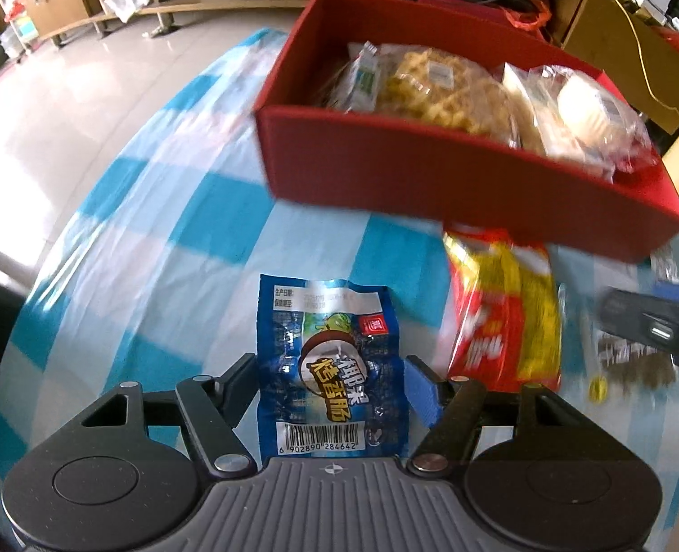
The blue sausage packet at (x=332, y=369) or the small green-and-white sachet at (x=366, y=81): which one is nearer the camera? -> The blue sausage packet is in front.
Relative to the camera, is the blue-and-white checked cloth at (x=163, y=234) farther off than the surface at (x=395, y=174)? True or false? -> true
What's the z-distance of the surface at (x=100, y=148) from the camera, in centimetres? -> The camera is 57.6 centimetres from the surface at (x=100, y=148).
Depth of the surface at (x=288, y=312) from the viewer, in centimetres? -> Its depth is about 15.1 centimetres.
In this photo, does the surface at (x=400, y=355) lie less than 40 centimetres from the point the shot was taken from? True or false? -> true
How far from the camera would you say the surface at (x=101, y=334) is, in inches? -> 6.3 inches, roughly.
